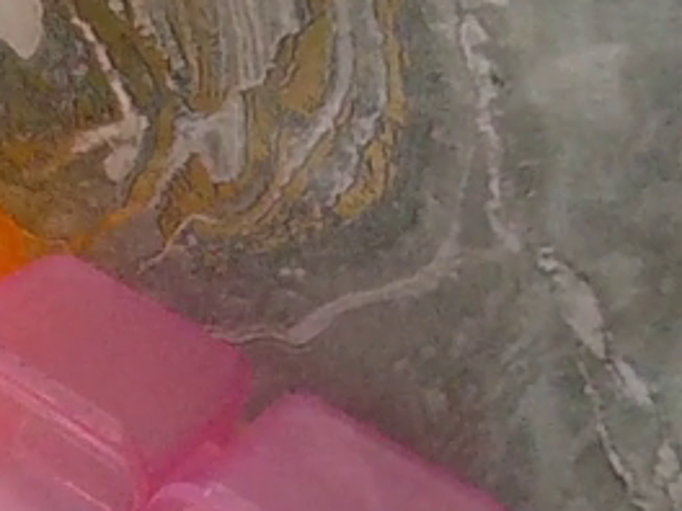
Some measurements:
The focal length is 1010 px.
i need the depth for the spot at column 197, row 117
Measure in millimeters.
Approximately 108 mm

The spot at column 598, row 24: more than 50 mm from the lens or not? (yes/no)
Yes

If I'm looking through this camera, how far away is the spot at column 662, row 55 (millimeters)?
Approximately 94 mm

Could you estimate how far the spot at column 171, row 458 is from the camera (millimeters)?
Approximately 86 mm

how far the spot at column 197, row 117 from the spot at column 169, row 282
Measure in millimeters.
Approximately 18 mm

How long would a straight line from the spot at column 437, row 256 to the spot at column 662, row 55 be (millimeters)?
Approximately 28 mm

